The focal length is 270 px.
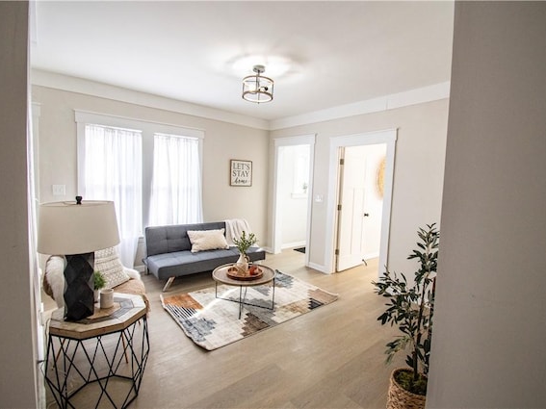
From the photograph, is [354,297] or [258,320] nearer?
[258,320]

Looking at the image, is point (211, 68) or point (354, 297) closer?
point (211, 68)

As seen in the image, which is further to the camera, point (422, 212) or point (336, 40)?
point (422, 212)

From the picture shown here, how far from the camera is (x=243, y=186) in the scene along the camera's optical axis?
513 cm

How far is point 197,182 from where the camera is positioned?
446 centimetres

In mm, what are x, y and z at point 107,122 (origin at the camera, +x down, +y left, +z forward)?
(-1083, 2195, 3563)

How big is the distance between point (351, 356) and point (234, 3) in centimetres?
278

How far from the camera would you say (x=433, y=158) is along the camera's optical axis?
10.5 ft

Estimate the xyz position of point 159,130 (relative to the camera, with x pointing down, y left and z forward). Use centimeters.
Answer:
(-110, 169, 402)

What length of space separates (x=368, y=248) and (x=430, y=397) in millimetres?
4529

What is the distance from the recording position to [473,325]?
0.65 meters

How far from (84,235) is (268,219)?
14.0ft

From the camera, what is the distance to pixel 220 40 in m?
2.23

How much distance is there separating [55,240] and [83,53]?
6.92 ft

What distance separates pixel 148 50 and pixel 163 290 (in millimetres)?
2701

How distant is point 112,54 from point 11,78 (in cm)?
239

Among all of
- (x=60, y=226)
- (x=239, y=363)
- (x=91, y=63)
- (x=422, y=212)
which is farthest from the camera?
(x=422, y=212)

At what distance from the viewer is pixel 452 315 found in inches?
27.1

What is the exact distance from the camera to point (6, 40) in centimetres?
62

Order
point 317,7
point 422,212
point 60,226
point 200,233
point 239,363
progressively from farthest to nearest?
point 200,233
point 422,212
point 239,363
point 317,7
point 60,226

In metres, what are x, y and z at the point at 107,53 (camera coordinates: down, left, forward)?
(-1.42, 1.55, 2.52)

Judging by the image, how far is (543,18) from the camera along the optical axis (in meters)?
0.55

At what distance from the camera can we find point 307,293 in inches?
139
